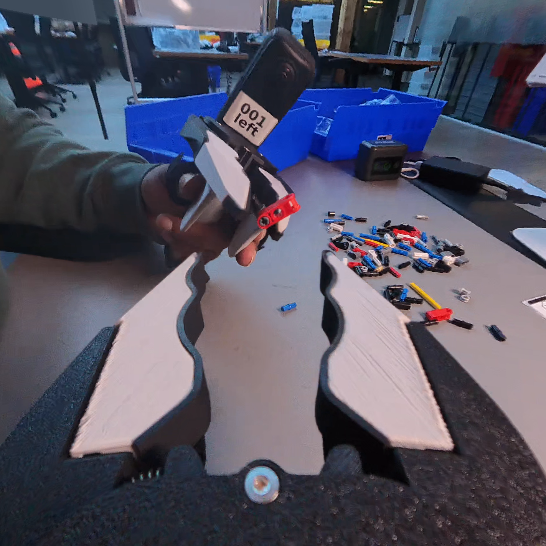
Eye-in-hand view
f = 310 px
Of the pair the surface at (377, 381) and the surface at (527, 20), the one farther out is the surface at (527, 20).
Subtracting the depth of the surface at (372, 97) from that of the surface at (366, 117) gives -0.211 metres.
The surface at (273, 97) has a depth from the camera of 0.259 metres.
